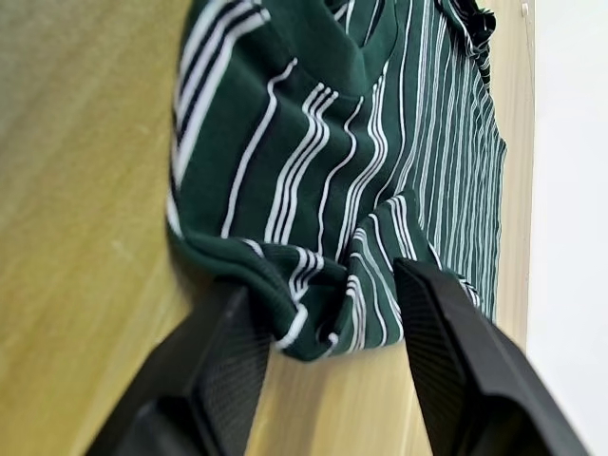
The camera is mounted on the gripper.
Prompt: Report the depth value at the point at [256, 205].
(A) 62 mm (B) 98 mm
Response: (B)

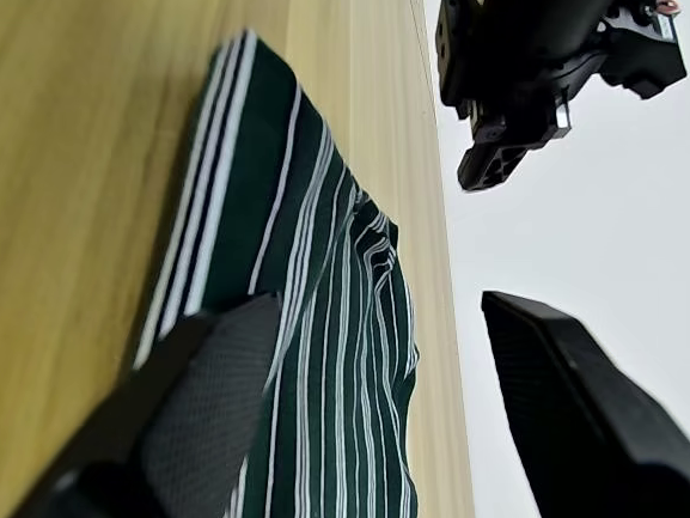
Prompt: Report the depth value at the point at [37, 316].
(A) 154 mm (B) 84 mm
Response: (B)

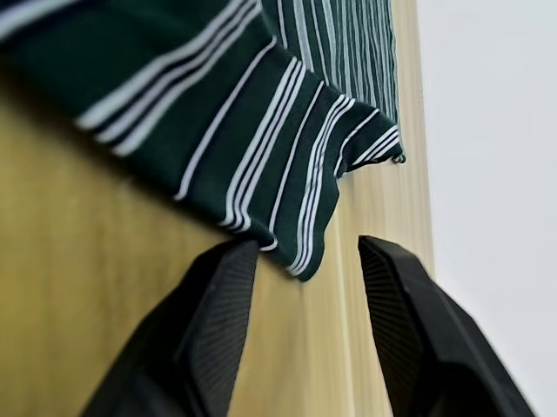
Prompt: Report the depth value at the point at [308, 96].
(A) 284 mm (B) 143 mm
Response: (B)

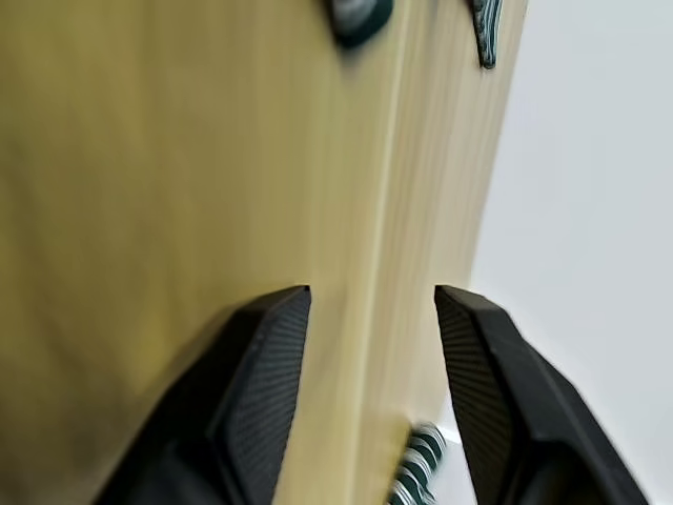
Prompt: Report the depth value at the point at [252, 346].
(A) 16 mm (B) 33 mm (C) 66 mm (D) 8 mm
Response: (C)

